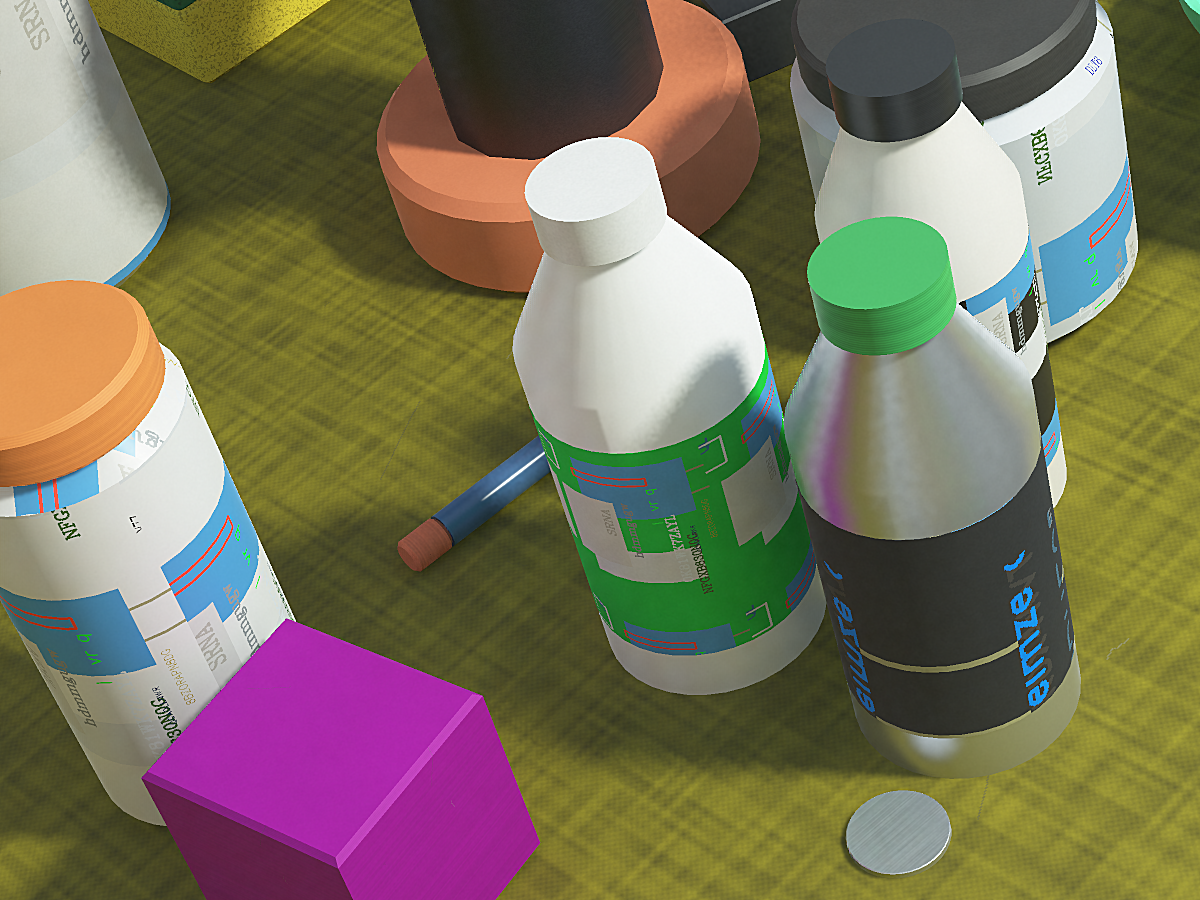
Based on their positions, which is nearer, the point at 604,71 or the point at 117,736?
the point at 117,736

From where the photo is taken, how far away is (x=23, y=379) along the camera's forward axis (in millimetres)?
604

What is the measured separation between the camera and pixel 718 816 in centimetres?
64.5

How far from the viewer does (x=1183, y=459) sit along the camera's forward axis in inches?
27.40

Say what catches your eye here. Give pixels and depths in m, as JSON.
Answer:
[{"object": "coin", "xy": [898, 834], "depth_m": 0.626}, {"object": "jar", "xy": [120, 530], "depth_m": 0.609}]

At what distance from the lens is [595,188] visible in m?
0.597

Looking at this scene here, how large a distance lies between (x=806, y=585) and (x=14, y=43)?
0.977 ft

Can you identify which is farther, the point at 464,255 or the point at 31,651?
the point at 464,255

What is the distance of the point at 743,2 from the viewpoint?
84.9 centimetres

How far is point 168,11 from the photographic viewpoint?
0.919 meters

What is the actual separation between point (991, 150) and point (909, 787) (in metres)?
0.152

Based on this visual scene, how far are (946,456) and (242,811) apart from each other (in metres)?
0.177

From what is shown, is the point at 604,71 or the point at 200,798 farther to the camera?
the point at 604,71

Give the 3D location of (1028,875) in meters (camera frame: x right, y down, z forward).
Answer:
(0.098, 0.097, 0.612)

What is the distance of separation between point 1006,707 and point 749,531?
0.074 meters

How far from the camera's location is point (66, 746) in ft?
2.343

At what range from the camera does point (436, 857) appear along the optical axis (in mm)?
616

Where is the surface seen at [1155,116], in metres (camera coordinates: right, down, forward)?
(0.166, -0.100, 0.801)
